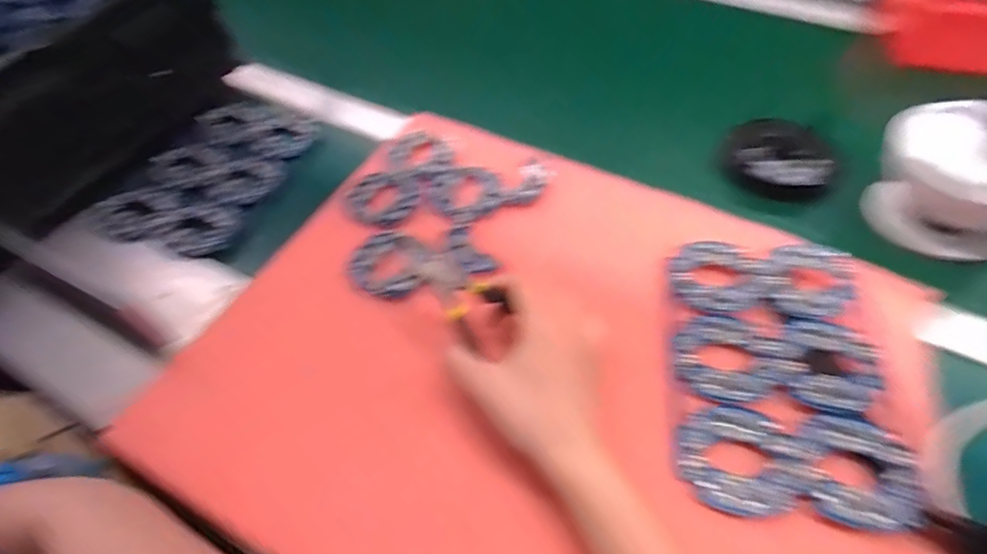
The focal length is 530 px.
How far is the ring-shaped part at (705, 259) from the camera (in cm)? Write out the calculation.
Endpoints: (668, 262), (757, 262)
Actual size ≈ 6.9 cm
Size in the image = 757 - 668 = 89 px
Distance = focal length * actual size / size in the image = 530 * 6.9 / 89 = 41.1 cm
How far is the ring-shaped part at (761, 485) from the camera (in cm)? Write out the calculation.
Endpoints: (675, 466), (807, 466)
Actual size ≈ 8.2 cm
Size in the image = 807 - 675 = 132 px
Distance = focal length * actual size / size in the image = 530 * 8.2 / 132 = 32.9 cm
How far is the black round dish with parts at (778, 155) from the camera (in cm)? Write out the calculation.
Endpoints: (717, 160), (837, 160)
Actual size ≈ 11.4 cm
Size in the image = 837 - 717 = 120 px
Distance = focal length * actual size / size in the image = 530 * 11.4 / 120 = 50.4 cm
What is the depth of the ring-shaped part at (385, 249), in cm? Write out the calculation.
Endpoints: (347, 275), (418, 275)
Actual size ≈ 5.8 cm
Size in the image = 418 - 347 = 71 px
Distance = focal length * actual size / size in the image = 530 * 5.8 / 71 = 43.3 cm
